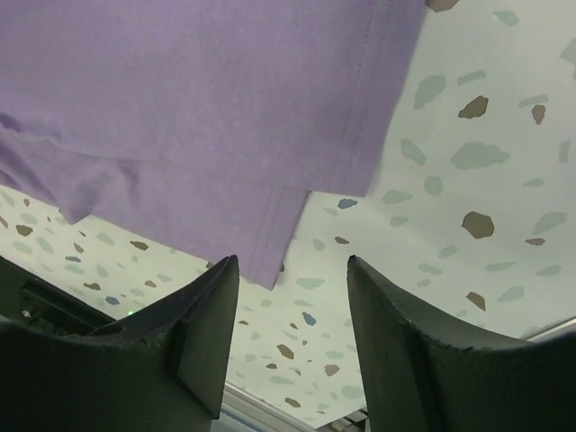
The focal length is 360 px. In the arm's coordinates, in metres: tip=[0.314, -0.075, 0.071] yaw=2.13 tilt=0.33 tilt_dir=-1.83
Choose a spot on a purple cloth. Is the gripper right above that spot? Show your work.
Purple cloth: pixel (276, 92)
Spot straight below the gripper: (318, 188)
Error right in the image ~ -0.023 m
Error up in the image ~ 0.052 m
Image right, in the arm's axes = (cos(yaw), sin(yaw)) = (cos(2.13), sin(2.13)) = (-0.531, 0.848)
Image up, in the arm's axes = (-sin(yaw), cos(yaw)) = (-0.848, -0.531)
Move = error right * image right + error up * image up = -0.023 * (-0.531, 0.848) + 0.052 * (-0.848, -0.531) = (-0.032, -0.047) m
Target = tip + move = (0.314, -0.075) + (-0.032, -0.047) = (0.282, -0.122) m
Length of the move = sqrt((-0.032)**2 + (-0.047)**2) = 0.057 m
Lined up (within 0.02 m)? 0.057 >= 0.02, so no
